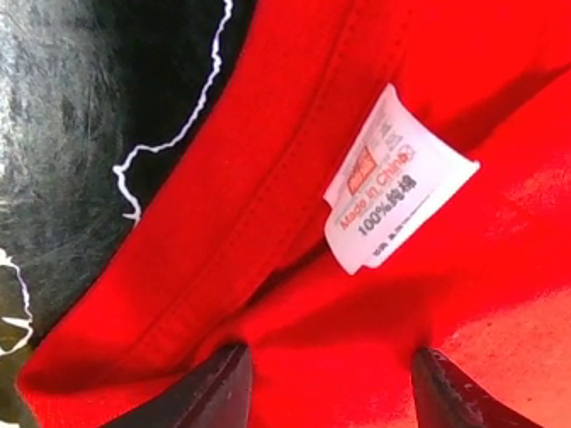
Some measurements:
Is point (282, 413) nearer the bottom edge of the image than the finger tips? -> yes
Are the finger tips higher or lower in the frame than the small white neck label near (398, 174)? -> lower
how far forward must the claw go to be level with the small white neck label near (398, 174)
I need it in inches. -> ~0.3 inches
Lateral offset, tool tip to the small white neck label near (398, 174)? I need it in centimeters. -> 1.3 centimeters right
